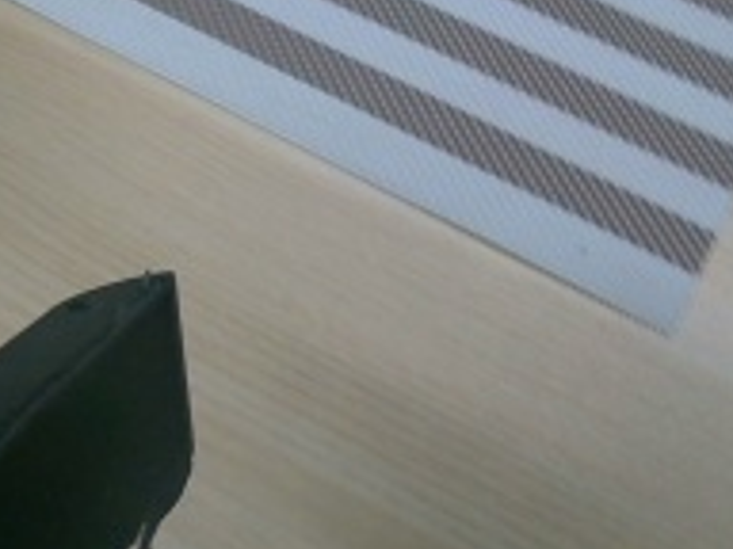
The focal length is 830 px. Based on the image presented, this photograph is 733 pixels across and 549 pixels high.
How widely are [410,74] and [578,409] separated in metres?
0.08

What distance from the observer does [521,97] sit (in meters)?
0.18

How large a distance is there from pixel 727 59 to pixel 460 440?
0.11 metres

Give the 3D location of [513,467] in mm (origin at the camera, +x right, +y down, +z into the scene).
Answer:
(27, 35, 150)

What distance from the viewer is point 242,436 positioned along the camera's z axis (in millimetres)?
156

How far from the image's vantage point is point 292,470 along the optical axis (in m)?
0.15

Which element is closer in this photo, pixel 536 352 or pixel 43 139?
pixel 536 352

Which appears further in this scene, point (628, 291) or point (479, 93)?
point (479, 93)

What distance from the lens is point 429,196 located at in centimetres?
17.3

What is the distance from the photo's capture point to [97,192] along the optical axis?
0.18 metres

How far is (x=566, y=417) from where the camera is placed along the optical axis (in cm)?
15.3

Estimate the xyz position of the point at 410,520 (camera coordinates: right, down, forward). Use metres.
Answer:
(0.008, 0.043, 0.148)

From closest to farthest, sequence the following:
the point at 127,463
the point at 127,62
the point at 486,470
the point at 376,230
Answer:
the point at 127,463 < the point at 486,470 < the point at 376,230 < the point at 127,62

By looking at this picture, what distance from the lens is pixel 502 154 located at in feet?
0.58

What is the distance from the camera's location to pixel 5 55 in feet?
0.64

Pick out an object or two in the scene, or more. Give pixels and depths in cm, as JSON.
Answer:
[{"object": "mat", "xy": [482, 36], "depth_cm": 19.0}]

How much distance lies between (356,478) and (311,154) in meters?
0.07

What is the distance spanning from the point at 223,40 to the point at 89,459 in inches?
5.34
